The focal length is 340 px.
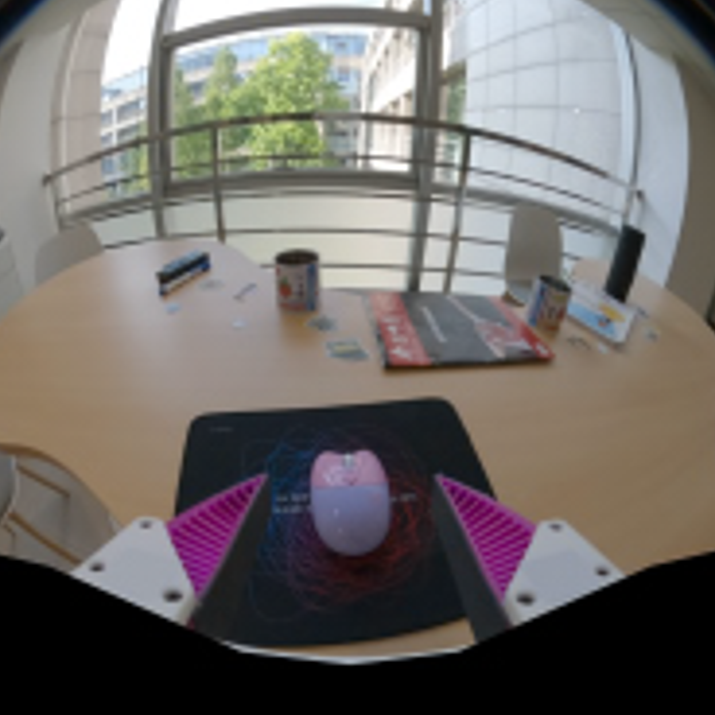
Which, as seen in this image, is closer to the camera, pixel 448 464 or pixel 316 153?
pixel 448 464

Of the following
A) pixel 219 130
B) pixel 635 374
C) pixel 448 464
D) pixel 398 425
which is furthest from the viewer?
pixel 219 130

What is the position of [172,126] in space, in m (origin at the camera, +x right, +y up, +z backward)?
(-1.043, 1.320, -1.369)

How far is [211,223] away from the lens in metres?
1.70

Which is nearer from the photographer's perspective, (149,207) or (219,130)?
(219,130)

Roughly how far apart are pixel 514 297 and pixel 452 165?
0.80 meters

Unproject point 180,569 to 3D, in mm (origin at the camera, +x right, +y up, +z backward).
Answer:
(-50, -60, -72)

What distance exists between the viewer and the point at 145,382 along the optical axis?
389mm

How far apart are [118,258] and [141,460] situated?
77.1 cm

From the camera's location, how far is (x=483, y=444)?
34.3 cm

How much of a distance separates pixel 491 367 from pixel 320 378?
9.35 inches

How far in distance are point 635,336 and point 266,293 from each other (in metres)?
0.80

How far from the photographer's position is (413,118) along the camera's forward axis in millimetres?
1389

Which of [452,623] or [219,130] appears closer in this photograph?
[452,623]

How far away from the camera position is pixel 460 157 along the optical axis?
1481 millimetres

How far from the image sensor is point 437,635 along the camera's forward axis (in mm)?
185

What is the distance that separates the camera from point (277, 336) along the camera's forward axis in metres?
0.49

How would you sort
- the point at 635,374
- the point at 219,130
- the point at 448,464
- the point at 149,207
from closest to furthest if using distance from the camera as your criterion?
the point at 448,464 < the point at 635,374 < the point at 219,130 < the point at 149,207

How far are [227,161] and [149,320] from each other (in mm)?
1430

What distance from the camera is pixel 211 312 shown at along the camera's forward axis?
0.53 m

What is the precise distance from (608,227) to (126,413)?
106.47 inches

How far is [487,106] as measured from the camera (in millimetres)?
1416

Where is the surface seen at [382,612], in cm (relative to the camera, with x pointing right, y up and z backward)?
(2.0, -19.3, -20.3)
